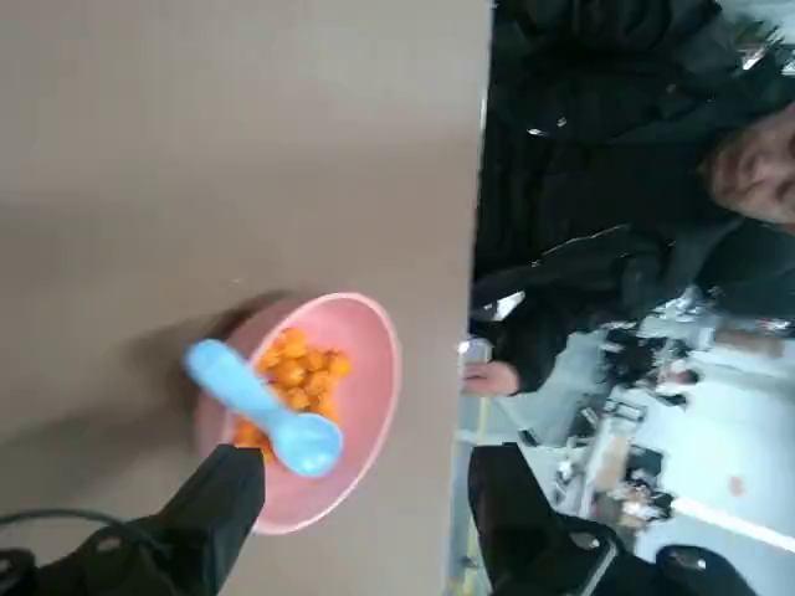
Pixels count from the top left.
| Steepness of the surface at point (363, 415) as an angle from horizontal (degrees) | 74 |
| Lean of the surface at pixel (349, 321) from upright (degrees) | 21 |
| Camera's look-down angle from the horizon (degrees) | 31 |
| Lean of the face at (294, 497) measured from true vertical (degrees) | 20 |
